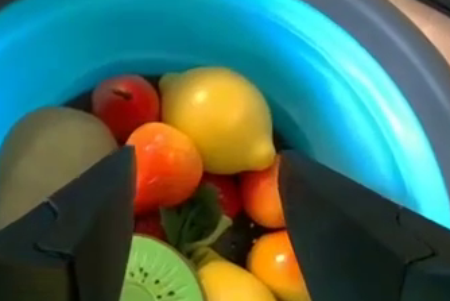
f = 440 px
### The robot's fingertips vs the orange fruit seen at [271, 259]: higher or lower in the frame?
higher

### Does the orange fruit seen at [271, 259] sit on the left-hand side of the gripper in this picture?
no

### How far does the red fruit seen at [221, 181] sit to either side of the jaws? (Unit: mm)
right by 12 mm

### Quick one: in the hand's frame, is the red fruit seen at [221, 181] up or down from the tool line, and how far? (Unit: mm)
down by 38 mm

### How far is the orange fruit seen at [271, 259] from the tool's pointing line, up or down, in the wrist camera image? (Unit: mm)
down by 58 mm

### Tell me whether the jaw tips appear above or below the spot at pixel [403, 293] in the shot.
above

